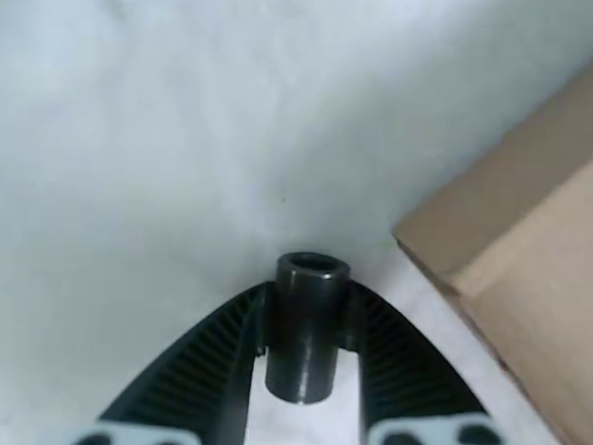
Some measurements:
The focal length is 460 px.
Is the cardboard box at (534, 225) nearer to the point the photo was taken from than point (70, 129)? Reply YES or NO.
YES.
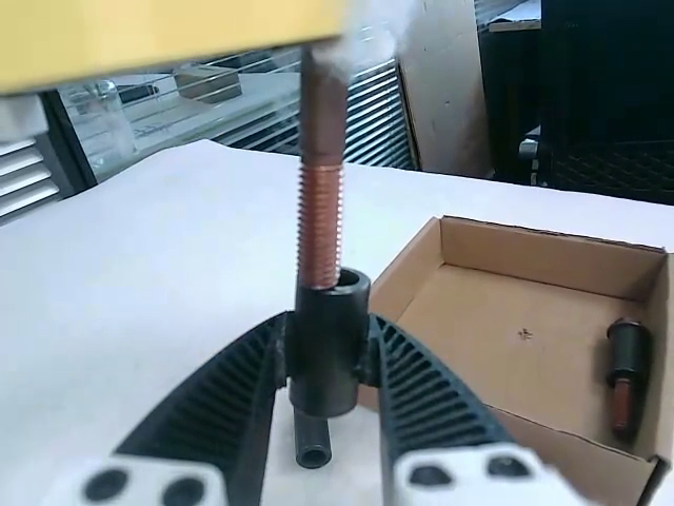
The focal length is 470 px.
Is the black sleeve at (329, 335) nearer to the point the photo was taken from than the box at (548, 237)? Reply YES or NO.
YES.
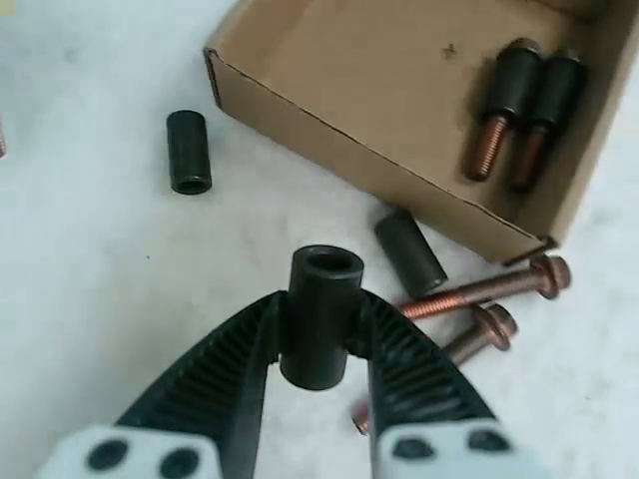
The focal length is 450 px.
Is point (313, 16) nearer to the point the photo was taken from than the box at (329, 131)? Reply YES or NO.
NO.
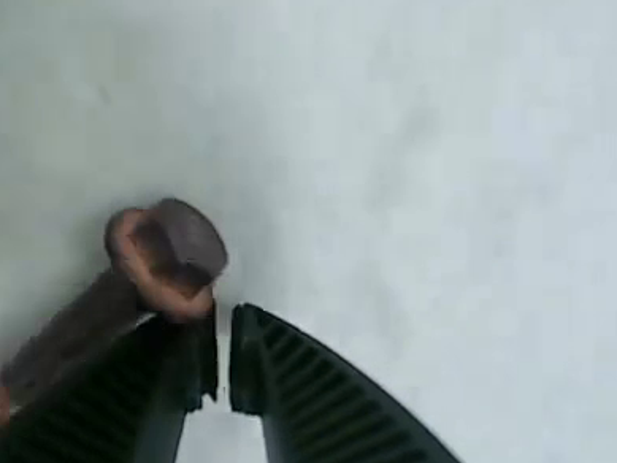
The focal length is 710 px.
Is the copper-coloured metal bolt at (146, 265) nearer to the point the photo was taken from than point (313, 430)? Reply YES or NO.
NO.
